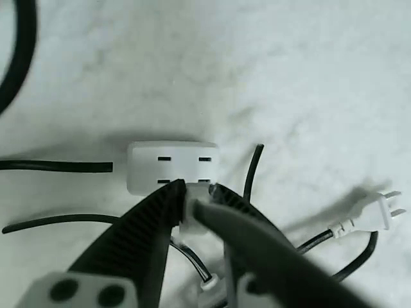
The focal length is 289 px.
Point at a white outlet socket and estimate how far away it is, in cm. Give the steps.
Location: (172, 167)
Opposite edges: (127, 167), (217, 167)
Size in the image = 217 - 127 = 90 px
Physical size ~ 4.9 cm
Depth = focal length * physical size / size in the image = 289 * 4.9 / 90 = 15.7 cm
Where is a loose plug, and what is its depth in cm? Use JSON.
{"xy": [375, 212], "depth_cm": 17.6}
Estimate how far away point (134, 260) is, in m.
0.09
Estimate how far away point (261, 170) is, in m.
0.18
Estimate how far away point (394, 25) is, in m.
0.18
